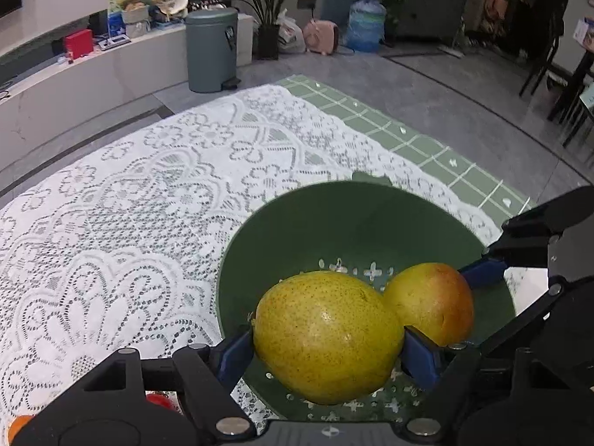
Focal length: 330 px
### Please tell me the depth of the grey bin seen at [210, 30] as seen from the camera. Round it.
Approximately 44 inches

### 6 inches of clearance, enough for the yellow fruit seen at [326, 335]?
Yes

### From the grey bin seen at [210, 30], how far is the green bowl seen at [367, 231]? Round it.
Approximately 55 inches

